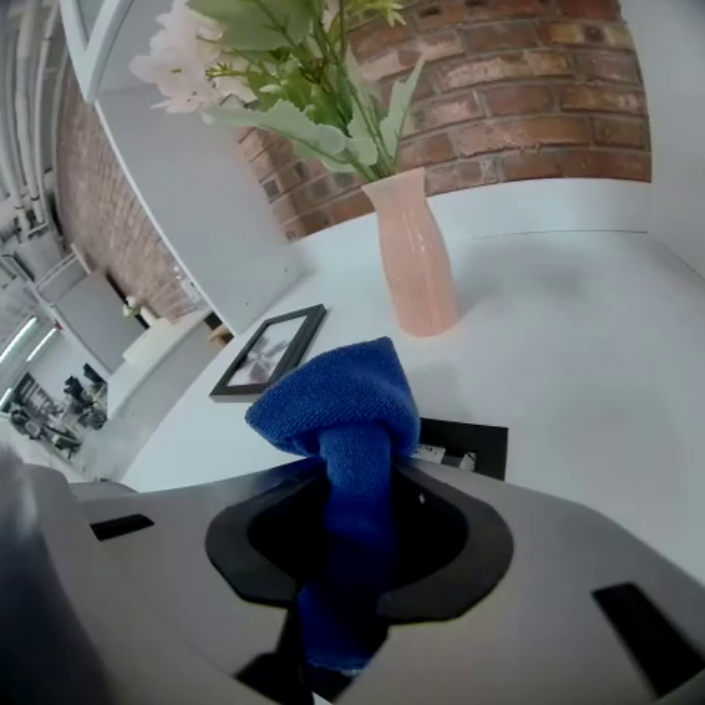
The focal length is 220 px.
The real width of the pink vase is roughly 48 mm.
